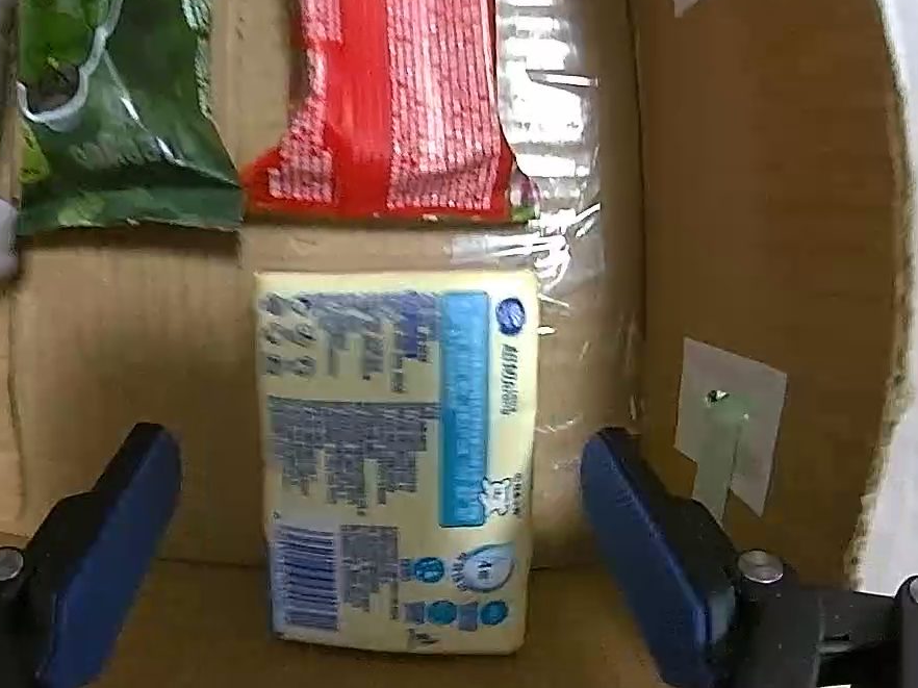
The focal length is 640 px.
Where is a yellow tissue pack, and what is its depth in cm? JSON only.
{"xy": [392, 464], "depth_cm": 12.7}
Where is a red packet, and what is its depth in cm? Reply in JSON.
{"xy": [392, 37], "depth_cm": 14.1}
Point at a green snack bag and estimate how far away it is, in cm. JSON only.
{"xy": [112, 37], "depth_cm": 13.2}
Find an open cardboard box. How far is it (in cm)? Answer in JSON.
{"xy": [748, 99], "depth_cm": 11.0}
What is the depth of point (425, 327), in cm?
12.7
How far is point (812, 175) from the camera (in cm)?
9.2
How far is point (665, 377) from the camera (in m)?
0.152
